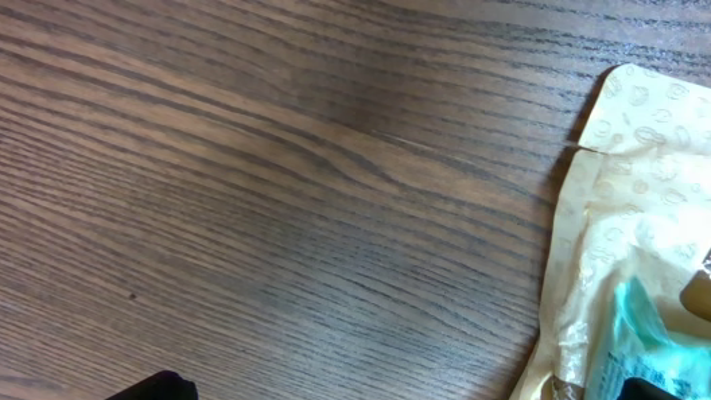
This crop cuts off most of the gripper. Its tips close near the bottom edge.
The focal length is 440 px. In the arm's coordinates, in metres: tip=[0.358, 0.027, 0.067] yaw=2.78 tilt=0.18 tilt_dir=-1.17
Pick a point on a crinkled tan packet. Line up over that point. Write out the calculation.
Crinkled tan packet: pixel (657, 169)
Going straight down, the gripper lands at: (423, 271)
Offset right in the image ≈ 0.074 m
Offset up in the image ≈ 0.042 m
Image right, in the arm's axes = (cos(yaw), sin(yaw)) = (cos(2.78), sin(2.78)) = (-0.935, 0.354)
Image up, in the arm's axes = (-sin(yaw), cos(yaw)) = (-0.354, -0.935)
Move = offset right × image right + offset up × image up = 0.074 × (-0.935, 0.354) + 0.042 × (-0.354, -0.935) = (-0.084, -0.013) m
New position = tip + move = (0.358, 0.027) + (-0.084, -0.013) = (0.274, 0.014) m
Distance to move = √((-0.084)² + (-0.013)²) = 0.085 m
Lined up before moving (within 0.02 m)? 0.085 ≥ 0.02, so no
